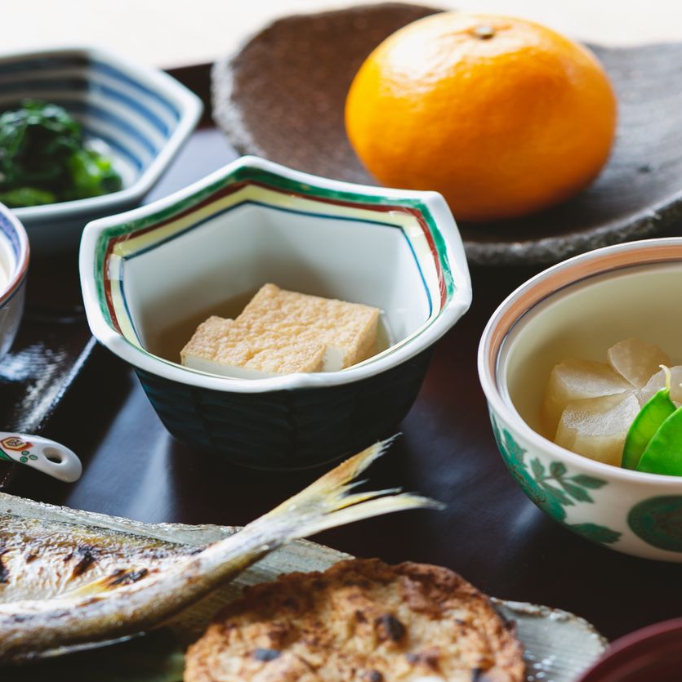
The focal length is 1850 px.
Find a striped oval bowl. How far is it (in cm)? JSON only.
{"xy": [282, 252], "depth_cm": 58.0}
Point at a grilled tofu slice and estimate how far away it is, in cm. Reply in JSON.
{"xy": [345, 654], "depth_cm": 46.2}
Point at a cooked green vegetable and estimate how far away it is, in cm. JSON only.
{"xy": [35, 159], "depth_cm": 65.6}
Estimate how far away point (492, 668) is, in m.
0.455
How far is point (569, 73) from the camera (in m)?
0.606
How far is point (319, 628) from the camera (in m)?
0.470
